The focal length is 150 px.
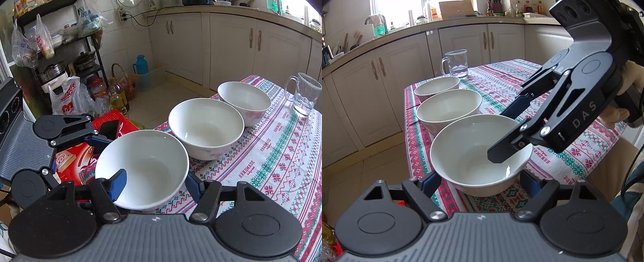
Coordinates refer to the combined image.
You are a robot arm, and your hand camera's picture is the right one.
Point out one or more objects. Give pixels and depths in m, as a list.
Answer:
- patterned tablecloth (553, 161): 0.186 m

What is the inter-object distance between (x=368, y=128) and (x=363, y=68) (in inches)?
18.13

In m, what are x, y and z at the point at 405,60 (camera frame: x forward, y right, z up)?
(0.820, -0.506, 0.506)

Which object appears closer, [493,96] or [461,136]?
[461,136]

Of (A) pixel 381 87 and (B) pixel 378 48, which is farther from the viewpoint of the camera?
(A) pixel 381 87

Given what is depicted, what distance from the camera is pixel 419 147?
0.24 metres

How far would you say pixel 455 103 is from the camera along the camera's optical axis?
0.919 feet

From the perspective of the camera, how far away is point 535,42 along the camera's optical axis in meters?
1.02

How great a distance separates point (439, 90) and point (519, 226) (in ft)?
1.21

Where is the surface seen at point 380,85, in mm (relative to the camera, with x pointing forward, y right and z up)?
(817, -692, 347)

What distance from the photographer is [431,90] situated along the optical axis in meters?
0.35

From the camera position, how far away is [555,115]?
88 mm

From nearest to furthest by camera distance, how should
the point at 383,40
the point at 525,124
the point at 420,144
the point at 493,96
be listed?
the point at 525,124 < the point at 420,144 < the point at 493,96 < the point at 383,40

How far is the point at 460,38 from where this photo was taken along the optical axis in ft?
2.98

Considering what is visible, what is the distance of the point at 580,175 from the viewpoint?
161 millimetres

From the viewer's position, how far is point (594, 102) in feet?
0.23

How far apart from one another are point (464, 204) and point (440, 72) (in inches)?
40.47

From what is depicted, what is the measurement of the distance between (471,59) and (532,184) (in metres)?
1.12
